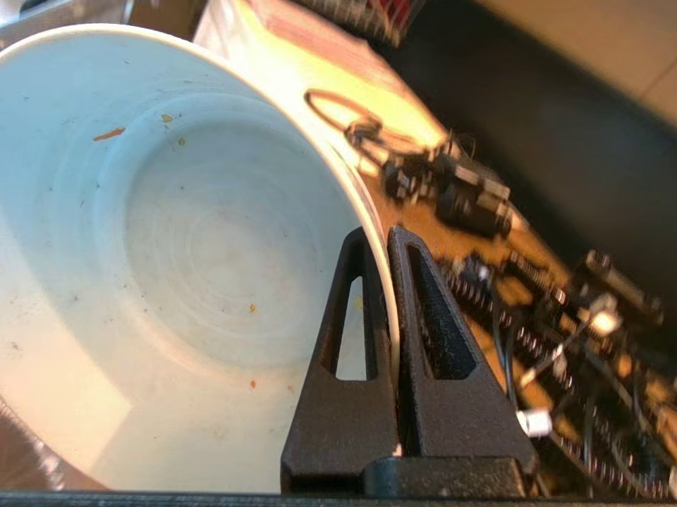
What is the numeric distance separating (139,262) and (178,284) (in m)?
0.02

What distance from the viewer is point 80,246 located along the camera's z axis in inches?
6.47

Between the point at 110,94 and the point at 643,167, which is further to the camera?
the point at 643,167

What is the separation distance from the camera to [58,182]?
0.483 ft

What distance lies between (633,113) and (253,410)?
2.104 feet

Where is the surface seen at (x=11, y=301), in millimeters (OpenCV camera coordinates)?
(-105, 15, 148)

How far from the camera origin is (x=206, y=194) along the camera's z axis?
165 millimetres

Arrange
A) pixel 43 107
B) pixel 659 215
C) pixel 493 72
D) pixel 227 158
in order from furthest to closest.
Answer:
pixel 493 72 > pixel 659 215 > pixel 227 158 > pixel 43 107

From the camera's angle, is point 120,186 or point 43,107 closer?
point 43,107

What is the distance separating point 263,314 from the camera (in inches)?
6.99

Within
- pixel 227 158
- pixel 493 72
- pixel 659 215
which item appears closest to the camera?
pixel 227 158

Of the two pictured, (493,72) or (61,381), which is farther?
(493,72)

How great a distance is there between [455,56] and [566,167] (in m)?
0.34

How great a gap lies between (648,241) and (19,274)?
2.132 ft

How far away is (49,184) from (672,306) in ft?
2.11

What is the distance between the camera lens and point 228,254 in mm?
174

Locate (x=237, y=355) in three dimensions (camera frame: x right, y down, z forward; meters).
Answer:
(-0.040, 0.041, 0.183)

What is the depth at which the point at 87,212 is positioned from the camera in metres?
0.16

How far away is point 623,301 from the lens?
45.2 cm

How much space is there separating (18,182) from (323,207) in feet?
0.30

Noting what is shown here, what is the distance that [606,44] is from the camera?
62.7 centimetres

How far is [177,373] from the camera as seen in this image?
17.9cm

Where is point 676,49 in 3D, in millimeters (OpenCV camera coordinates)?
(421, -254, 556)
